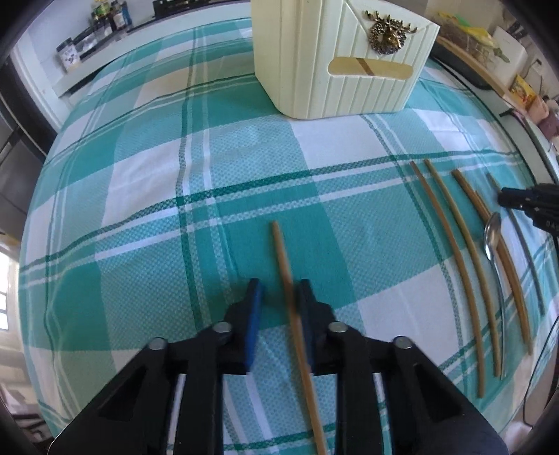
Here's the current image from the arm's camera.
does the camera sit more than 200 mm from the cream ribbed utensil holder @ <335, 63>
no
Depth order question: does the bamboo chopstick @ <279, 245> come after the surface at <319, 152> going away from the camera?
no
What is the distance between the surface at <321, 151> and the surface at <434, 124>, measured point to point, in mm? Digits only.
179
